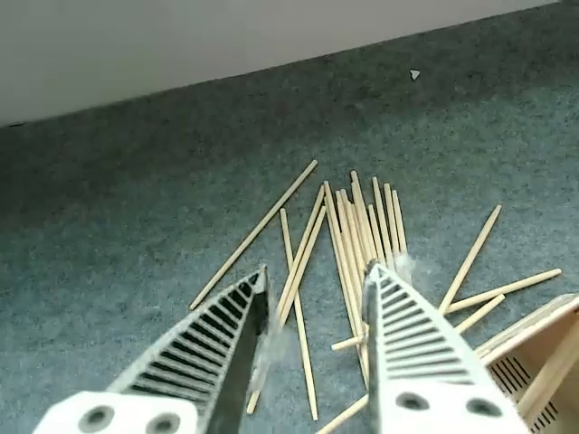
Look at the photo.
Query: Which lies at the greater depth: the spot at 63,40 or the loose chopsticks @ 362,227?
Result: the spot at 63,40
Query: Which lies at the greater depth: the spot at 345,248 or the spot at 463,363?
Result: the spot at 345,248
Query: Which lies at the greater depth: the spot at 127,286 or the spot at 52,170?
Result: the spot at 52,170
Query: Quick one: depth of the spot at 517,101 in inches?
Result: about 15.5 inches
